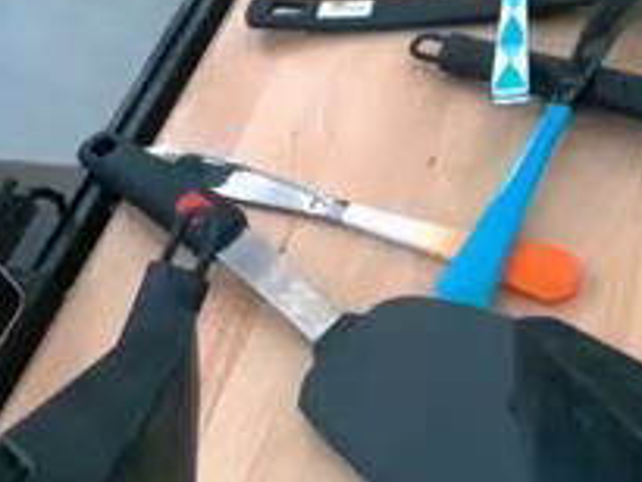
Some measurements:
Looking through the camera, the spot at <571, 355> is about 96 mm away.
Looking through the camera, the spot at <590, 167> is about 412 mm away.
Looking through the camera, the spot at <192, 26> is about 542 mm away.
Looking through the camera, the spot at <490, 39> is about 458 mm away.
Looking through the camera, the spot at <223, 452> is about 376 mm away.
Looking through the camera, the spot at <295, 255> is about 427 mm away.
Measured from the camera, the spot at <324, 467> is 361 mm away.
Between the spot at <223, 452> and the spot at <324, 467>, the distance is 39 mm.
